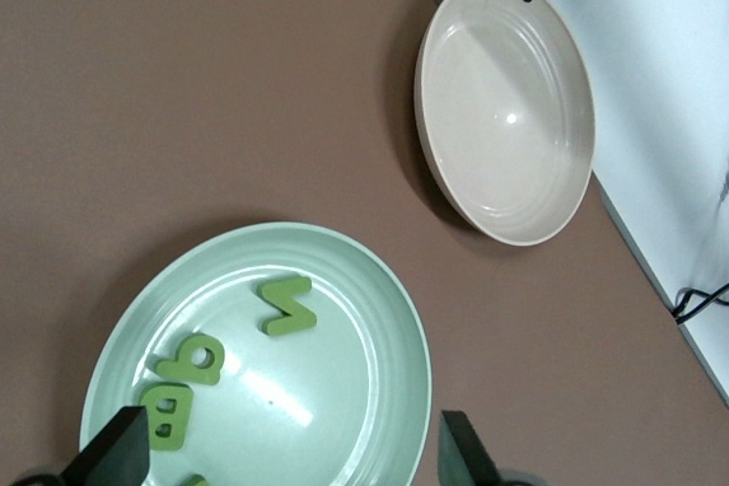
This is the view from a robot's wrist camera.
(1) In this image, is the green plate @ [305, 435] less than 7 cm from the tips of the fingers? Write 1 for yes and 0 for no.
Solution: 0
